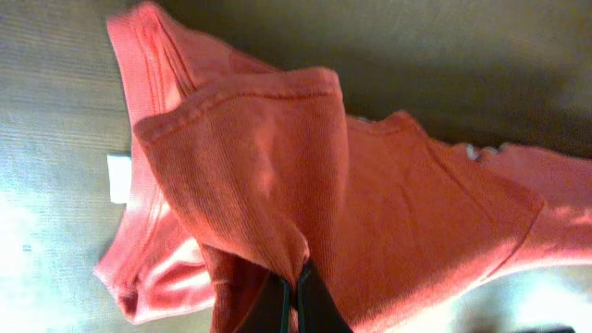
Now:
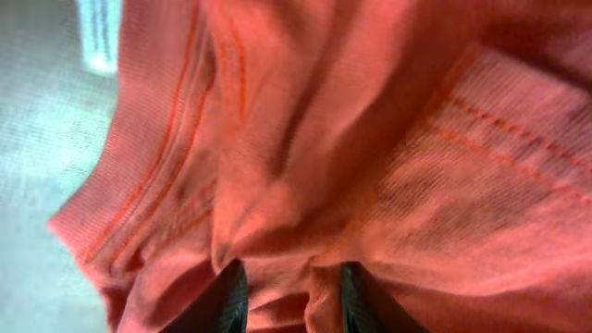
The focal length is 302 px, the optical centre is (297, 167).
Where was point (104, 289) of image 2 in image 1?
[122, 298]
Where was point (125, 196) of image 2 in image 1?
[130, 248]
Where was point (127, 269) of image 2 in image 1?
[132, 284]
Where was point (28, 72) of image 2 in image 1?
[85, 208]
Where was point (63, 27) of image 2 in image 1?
[102, 190]
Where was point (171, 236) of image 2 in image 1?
[153, 261]
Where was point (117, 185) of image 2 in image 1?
[125, 245]
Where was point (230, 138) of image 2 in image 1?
[174, 214]
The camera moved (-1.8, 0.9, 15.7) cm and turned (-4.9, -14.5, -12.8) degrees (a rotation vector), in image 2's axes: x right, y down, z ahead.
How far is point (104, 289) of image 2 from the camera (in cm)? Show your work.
Match in image 1: (122, 298)
Lens distortion: small
Corrected for the turn = (122, 298) rotated by (4.9, 14.5, 12.8) degrees = (197, 228)
Shift in x = 197 - 104 = 93 px
Pixels from centre = 197 - 297 = -100 px
Depth = (focal length · move right - pixels from centre · move ahead) / shift = (302 · (-1.8) - (-100) · 15.7) / 93 = (-543.6 - (-1570)) / 93 = 1026.4 / 93 = 11.0 cm
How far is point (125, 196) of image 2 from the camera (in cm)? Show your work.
Match in image 1: (130, 248)
Lens distortion: small
Corrected for the turn = (130, 248) rotated by (4.9, 14.5, 12.8) degrees = (211, 188)
Shift in x = 211 - 125 = 86 px
Pixels from centre = 211 - 297 = -86 px
Depth = (focal length · move right - pixels from centre · move ahead) / shift = (302 · (-1.8) - (-86) · 15.7) / 86 = (-543.6 - (-1350.2)) / 86 = 806.6 / 86 = 9.4 cm
